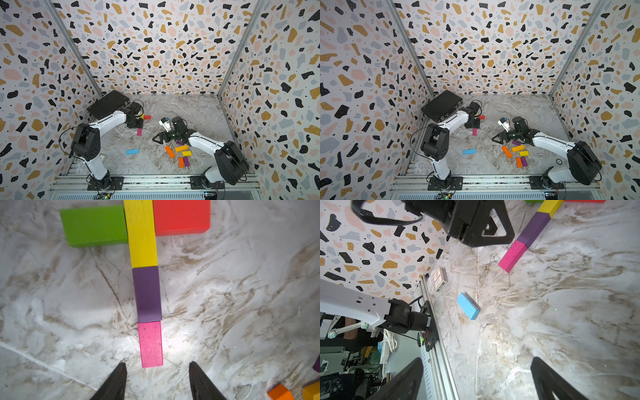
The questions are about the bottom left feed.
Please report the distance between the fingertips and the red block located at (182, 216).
Roughly 5.5 inches

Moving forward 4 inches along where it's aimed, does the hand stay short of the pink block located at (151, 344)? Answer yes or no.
No

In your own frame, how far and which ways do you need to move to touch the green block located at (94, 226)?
Left 2.5 inches, up 4.0 inches, forward 2.8 inches

